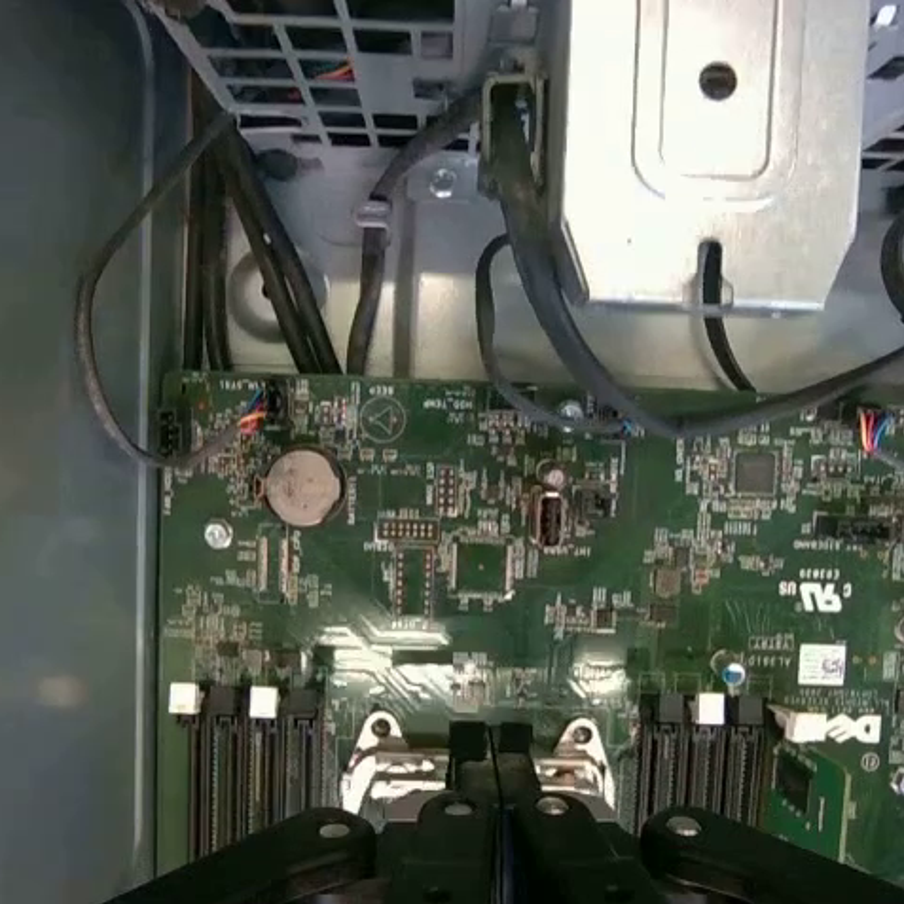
What would you say the width of the coin battery is, in cm?
Answer:
2.0
If I'm looking through this camera, how far away is the coin battery, in cm?
Answer:
19.9
